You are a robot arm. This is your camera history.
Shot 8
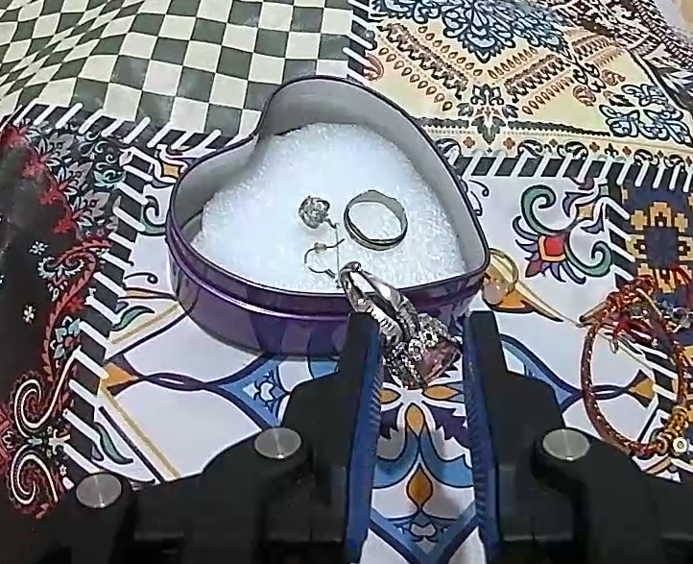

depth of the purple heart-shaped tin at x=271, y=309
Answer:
16.9 centimeters.
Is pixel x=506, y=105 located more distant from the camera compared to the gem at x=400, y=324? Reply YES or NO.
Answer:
YES.
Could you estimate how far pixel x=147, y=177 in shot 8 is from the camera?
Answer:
21.3 centimeters.
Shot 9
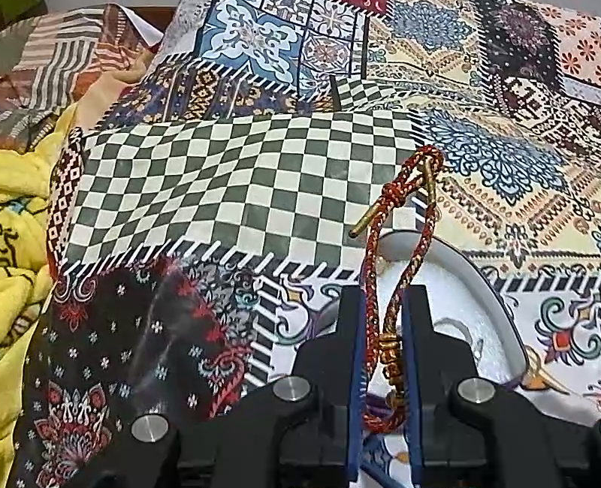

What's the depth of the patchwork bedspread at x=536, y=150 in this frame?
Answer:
32.9 centimeters.
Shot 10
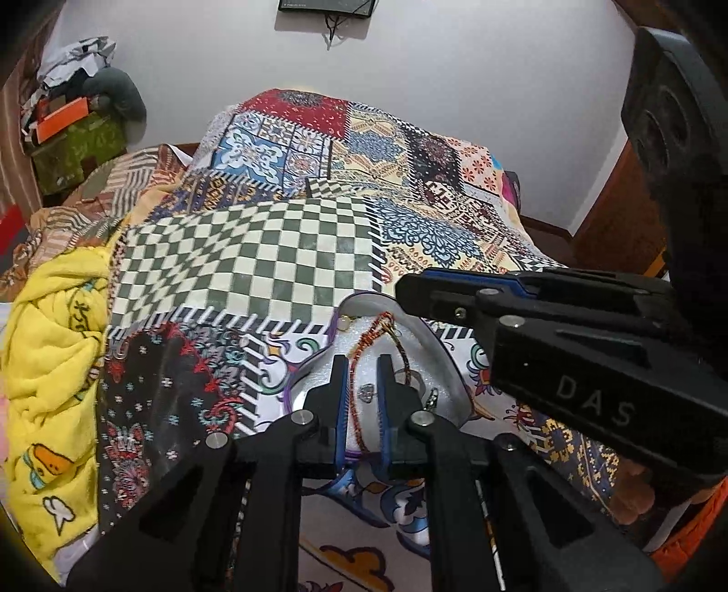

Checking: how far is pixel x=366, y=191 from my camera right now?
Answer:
35.0 centimeters.
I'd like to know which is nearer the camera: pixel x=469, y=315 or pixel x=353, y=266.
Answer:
Pixel x=469, y=315.
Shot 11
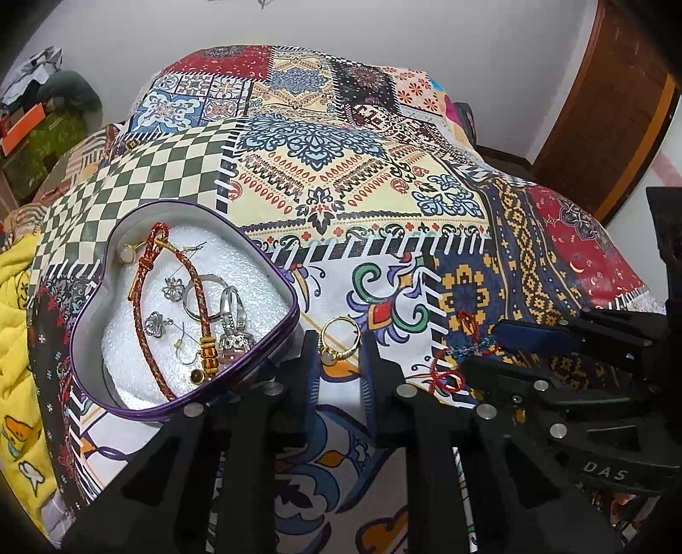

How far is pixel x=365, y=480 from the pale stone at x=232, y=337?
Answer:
8.0 centimeters.
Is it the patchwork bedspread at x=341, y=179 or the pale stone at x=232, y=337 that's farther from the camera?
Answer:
The patchwork bedspread.
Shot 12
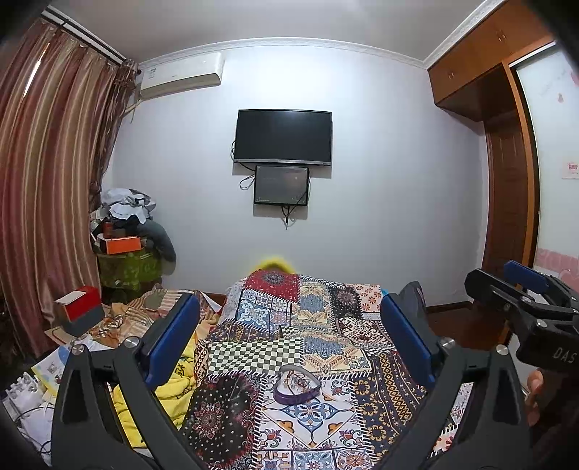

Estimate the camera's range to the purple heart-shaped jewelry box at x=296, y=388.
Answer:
38.6 centimeters.
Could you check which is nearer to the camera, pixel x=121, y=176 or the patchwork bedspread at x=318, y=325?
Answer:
The patchwork bedspread at x=318, y=325.
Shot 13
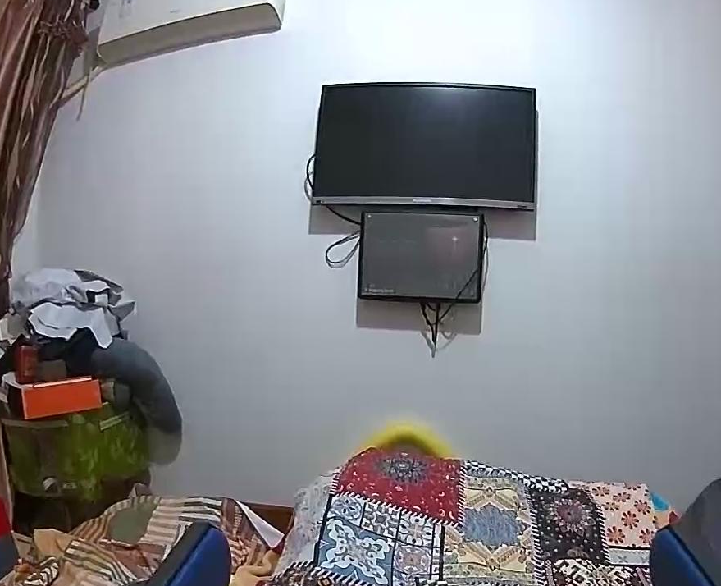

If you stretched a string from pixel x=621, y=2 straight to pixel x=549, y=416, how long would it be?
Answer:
165.2 centimeters.
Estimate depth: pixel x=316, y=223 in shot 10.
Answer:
22.1 centimeters.
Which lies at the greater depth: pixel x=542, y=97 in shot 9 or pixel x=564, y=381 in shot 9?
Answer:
Pixel x=542, y=97 in shot 9.
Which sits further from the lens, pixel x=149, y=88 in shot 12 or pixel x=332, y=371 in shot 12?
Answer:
Pixel x=149, y=88 in shot 12.
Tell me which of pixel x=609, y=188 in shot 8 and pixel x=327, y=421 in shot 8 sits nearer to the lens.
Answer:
Pixel x=327, y=421 in shot 8.
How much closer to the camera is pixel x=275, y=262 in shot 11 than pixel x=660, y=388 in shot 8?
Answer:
6.2 centimeters.
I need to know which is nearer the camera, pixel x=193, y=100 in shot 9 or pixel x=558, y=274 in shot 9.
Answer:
Pixel x=558, y=274 in shot 9.
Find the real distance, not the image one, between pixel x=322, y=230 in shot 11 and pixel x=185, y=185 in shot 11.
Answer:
9.7 centimeters.
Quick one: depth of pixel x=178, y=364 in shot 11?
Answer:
8.0 centimeters.
